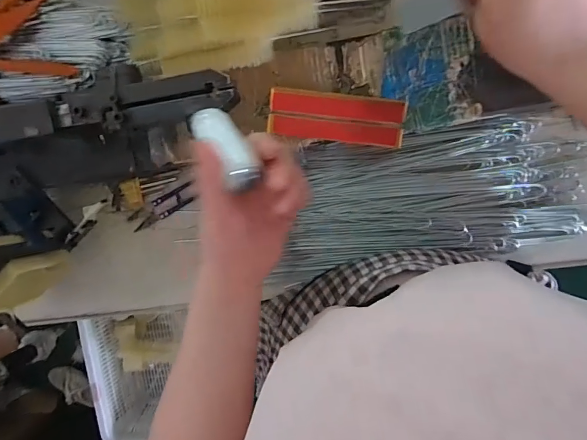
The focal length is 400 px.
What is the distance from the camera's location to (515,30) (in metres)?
0.28

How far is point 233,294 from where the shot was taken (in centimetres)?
32.1

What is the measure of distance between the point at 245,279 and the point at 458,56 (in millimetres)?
308

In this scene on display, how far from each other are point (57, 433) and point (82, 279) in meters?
1.15

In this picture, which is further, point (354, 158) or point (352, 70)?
point (354, 158)

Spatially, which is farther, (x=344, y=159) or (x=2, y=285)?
(x=344, y=159)

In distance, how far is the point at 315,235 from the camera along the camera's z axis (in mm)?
486

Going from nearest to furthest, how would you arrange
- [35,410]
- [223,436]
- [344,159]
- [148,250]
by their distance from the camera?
[223,436], [344,159], [148,250], [35,410]

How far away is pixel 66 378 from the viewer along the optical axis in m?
1.31

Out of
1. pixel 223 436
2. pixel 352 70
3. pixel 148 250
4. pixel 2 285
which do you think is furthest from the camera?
pixel 148 250

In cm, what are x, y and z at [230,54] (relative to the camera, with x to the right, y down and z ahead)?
(-6.5, -17.0, 41.1)

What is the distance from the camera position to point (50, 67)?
0.46 m

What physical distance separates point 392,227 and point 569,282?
8.50 inches

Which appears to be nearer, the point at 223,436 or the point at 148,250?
the point at 223,436

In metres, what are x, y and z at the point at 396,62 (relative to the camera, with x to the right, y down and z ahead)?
(0.106, -0.162, 0.413)

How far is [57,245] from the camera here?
448 mm

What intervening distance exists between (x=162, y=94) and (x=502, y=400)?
0.33 m

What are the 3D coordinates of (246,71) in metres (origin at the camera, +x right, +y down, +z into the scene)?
(-0.050, -0.157, 0.425)

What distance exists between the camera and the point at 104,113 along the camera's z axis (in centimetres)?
34.3

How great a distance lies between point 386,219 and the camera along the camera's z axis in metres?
0.47

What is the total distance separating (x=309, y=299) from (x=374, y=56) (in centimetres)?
26.6

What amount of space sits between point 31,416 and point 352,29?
5.164ft

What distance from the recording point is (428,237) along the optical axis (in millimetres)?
469
